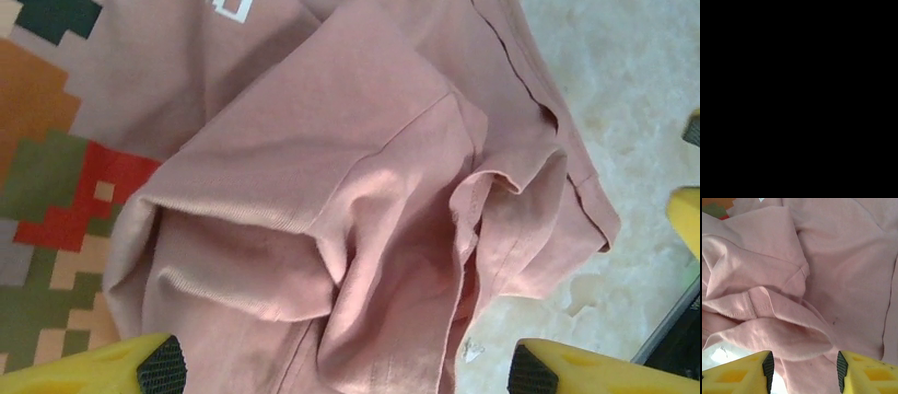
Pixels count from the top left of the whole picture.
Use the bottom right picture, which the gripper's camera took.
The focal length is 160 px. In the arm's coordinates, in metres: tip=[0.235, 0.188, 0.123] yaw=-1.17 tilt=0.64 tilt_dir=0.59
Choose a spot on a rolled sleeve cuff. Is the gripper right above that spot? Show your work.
Rolled sleeve cuff: pixel (755, 328)
Where the gripper would land: (813, 346)
Offset right in the image ≈ -0.055 m
Offset up in the image ≈ 0.016 m
Image right, in the arm's axes = (cos(yaw), sin(yaw)) = (cos(-1.17), sin(-1.17)) = (0.390, -0.921)
Image up, in the arm's axes = (-sin(yaw), cos(yaw)) = (0.921, 0.390)
Move = offset right · image right + offset up · image up = -0.055 · (0.390, -0.921) + 0.016 · (0.921, 0.390) = (-0.007, 0.057) m
Target = tip + move = (0.235, 0.188) + (-0.007, 0.057) = (0.228, 0.245) m
Length of the move = √((-0.007)² + 0.057²) = 0.057 m
Lined up (within 0.02 m)? 0.057 ≥ 0.02, so no
